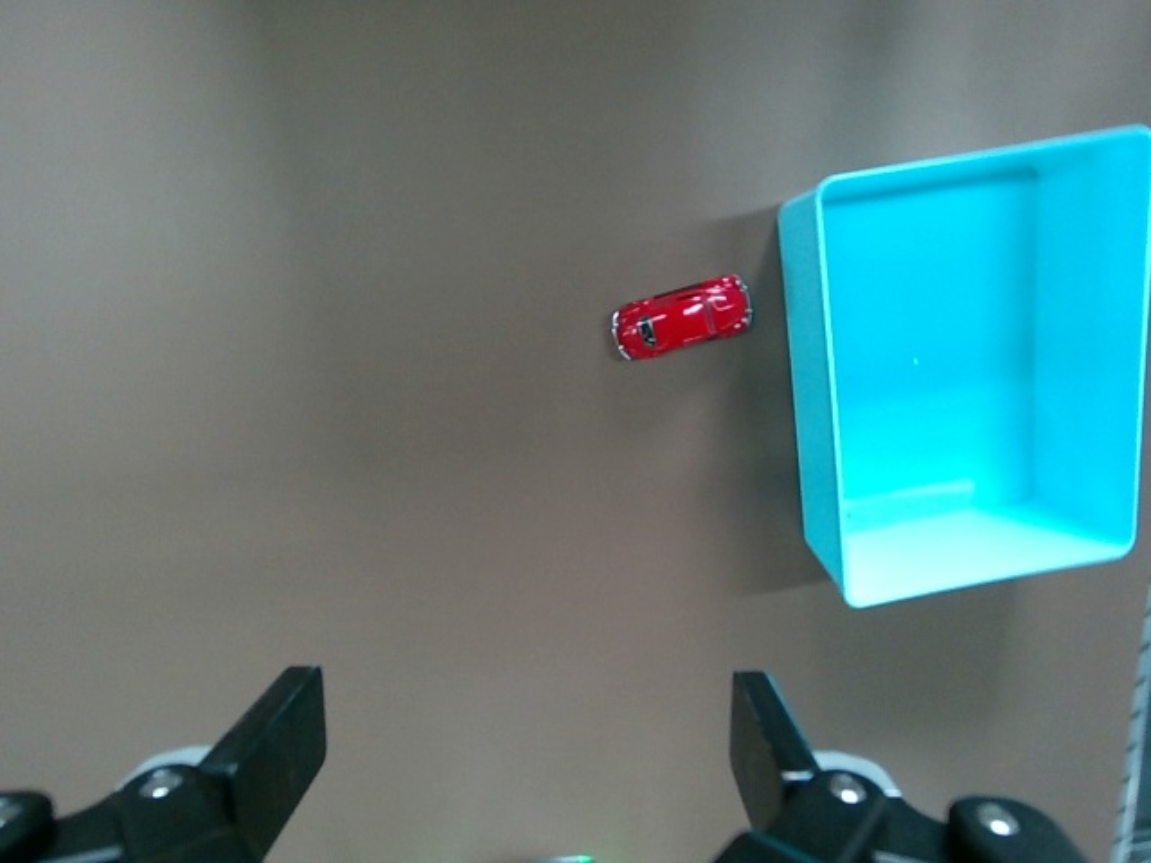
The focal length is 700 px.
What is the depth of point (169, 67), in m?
0.492
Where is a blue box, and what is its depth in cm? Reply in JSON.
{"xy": [964, 292], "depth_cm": 58.8}
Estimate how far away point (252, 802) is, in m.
0.117
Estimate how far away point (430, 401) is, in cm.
56.9
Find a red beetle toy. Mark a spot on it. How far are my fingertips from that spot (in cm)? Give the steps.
Where the fingertips would meet: at (533, 687), depth ~ 16.4 cm
Red beetle toy: at (709, 310), depth ~ 54.5 cm
Forward = object depth - fingertip depth = 54.5 - 16.4 = 38.1 cm
Right of the fingertips ~ 11.2 cm
Down from the fingertips ~ -15.7 cm
Straight-line distance = sqrt(forward**2 + right**2 + down**2) = sqrt(38.1**2 + 11.2**2 + (-15.7)**2) = 42.7 cm
